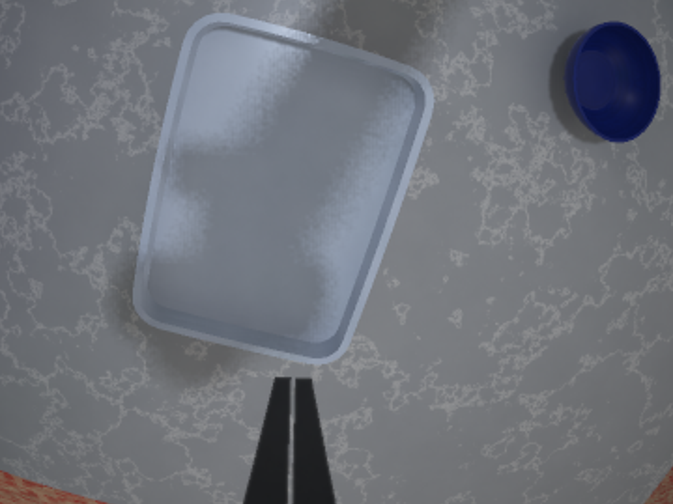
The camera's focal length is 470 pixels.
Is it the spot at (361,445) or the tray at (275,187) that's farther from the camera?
Probably the spot at (361,445).
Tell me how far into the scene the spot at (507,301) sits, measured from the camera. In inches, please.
The depth is 17.6 in.
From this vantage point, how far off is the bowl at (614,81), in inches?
The bowl at (614,81) sits about 14.7 in away.
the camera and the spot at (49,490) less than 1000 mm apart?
No
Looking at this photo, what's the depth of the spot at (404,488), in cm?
Approximately 53.2 cm.
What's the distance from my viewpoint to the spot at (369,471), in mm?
I'd estimate 513 mm.
